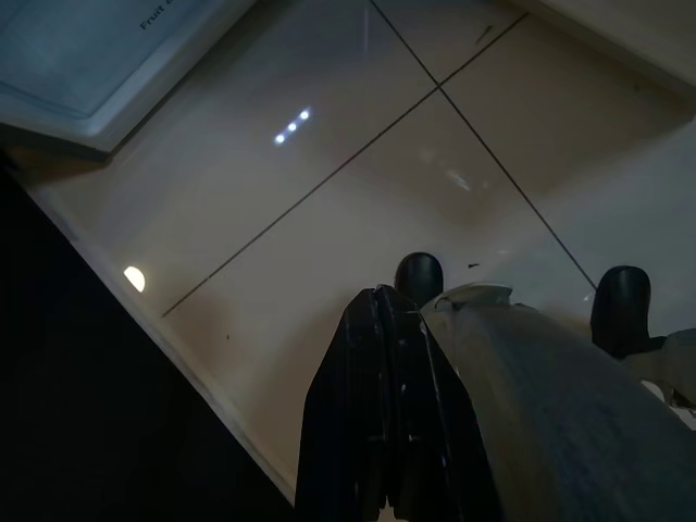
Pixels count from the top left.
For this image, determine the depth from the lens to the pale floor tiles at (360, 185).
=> About 0.627 metres
